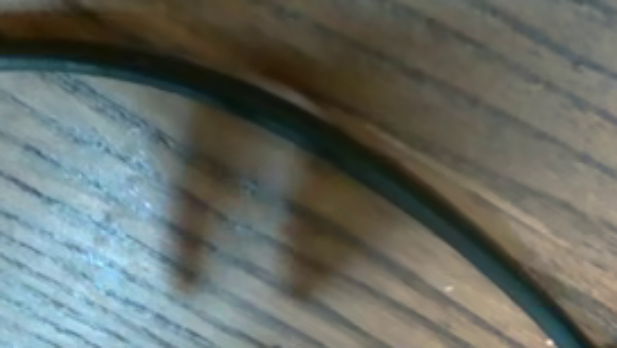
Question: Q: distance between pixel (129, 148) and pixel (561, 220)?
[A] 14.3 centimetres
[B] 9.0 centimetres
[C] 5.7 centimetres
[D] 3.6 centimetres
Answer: [C]

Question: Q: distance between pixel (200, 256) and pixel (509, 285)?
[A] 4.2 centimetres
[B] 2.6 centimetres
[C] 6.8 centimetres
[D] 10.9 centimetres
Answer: [A]

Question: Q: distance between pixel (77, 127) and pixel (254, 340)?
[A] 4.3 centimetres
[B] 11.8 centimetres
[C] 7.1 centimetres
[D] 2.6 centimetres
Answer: [A]

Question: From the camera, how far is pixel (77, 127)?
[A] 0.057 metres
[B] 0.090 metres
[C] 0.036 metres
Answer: [B]

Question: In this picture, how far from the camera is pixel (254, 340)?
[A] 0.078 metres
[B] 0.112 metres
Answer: [B]

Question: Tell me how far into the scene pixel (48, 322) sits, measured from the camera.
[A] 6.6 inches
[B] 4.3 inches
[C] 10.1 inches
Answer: [B]

